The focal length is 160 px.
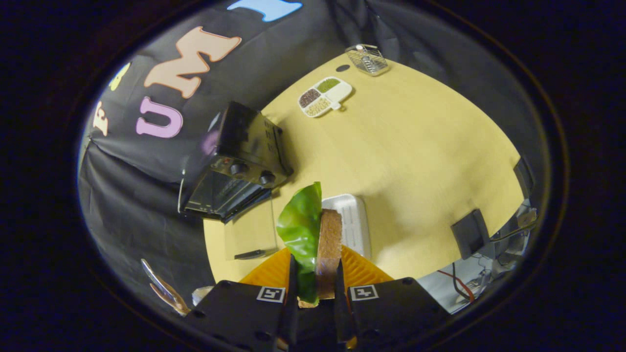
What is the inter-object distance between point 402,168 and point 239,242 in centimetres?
50.3

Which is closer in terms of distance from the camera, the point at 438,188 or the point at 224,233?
the point at 438,188

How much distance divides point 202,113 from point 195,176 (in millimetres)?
505

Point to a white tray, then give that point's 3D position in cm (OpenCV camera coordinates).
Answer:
(354, 222), at (6.3, 7.7, 25.6)

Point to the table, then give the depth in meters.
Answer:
(416, 162), 0.246 meters

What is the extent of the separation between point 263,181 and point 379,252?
0.905 feet

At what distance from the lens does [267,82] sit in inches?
20.45

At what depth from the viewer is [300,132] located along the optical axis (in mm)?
434

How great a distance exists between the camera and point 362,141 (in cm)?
32.0

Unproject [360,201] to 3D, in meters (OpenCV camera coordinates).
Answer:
(0.072, 0.035, 0.256)

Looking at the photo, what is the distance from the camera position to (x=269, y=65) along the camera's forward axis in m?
0.439

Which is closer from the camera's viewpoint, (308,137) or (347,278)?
(347,278)

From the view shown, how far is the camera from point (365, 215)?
10.30 inches

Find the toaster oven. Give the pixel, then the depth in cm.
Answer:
[235,163], 26.5 cm

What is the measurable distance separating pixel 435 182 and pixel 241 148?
1.172 ft

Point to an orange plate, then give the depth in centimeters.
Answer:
(267,273), 8.5 centimeters

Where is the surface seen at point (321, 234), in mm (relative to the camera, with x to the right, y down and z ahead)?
(3, 40, 104)

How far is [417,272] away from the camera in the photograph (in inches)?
7.07

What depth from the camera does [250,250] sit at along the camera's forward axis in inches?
15.61

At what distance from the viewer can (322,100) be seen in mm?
400

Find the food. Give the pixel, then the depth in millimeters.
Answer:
[321, 240], 100 millimeters
